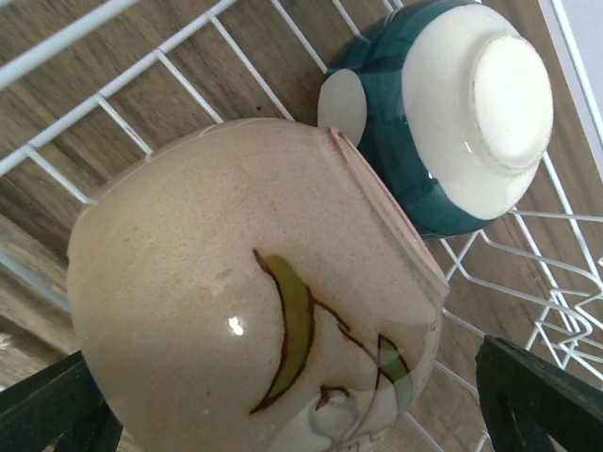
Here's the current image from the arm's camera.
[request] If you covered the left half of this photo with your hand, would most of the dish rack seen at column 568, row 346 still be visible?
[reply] Yes.
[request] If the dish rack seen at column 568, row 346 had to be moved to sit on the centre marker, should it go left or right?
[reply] Left.
